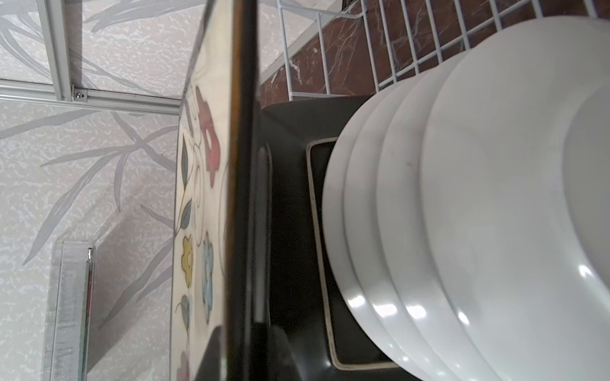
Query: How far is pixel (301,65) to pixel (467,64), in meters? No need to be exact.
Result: ~0.41 m
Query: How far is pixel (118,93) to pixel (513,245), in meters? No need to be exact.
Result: ~0.77 m
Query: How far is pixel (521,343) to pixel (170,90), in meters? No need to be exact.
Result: ~0.74 m
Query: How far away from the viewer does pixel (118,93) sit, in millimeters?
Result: ~664 mm
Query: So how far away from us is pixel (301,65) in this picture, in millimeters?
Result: ~547 mm
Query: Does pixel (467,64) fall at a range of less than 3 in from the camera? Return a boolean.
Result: false
